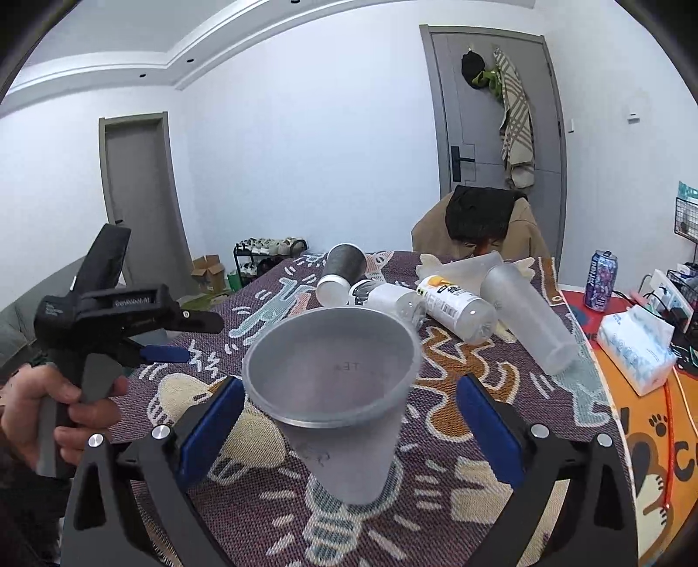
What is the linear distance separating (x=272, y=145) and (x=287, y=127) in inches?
7.85

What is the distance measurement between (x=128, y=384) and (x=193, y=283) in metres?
2.71

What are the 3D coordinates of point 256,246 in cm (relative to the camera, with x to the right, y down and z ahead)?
(-73.6, -41.4, 202.0)

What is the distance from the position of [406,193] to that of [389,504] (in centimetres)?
176.3

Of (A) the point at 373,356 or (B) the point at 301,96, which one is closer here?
(A) the point at 373,356

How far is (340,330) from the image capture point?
0.527ft

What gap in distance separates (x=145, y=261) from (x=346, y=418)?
2859 mm

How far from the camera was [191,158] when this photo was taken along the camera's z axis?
208.2 centimetres

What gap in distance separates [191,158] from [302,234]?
1511 mm

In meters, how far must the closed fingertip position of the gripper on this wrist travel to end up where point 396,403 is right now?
0.04

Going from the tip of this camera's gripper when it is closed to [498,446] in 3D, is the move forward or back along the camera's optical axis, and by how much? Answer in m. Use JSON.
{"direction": "back", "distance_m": 0.058}

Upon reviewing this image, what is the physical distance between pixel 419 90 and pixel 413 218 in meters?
0.91

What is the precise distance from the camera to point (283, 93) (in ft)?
5.13

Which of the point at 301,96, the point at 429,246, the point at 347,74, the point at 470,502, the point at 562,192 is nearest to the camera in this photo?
the point at 470,502

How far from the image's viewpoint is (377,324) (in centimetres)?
15.2

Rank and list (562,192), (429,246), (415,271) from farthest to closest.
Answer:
(562,192) → (429,246) → (415,271)

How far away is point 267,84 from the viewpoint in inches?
61.17

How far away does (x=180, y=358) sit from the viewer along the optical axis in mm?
254

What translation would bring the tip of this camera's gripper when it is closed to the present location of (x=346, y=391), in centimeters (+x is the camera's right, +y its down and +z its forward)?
(-0.3, 2.4, 3.9)

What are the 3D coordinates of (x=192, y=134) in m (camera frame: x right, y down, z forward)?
(-1.557, -1.628, 1.948)

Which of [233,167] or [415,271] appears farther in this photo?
[233,167]

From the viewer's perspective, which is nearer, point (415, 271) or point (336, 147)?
point (415, 271)

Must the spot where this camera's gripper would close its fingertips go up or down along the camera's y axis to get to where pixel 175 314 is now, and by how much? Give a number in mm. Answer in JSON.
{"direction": "up", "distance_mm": 25}

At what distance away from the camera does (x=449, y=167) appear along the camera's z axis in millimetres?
1474

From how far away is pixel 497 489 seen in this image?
157 mm

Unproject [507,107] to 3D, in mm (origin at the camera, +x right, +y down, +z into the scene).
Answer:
(920, -1109, 1053)

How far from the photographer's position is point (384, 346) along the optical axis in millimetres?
149
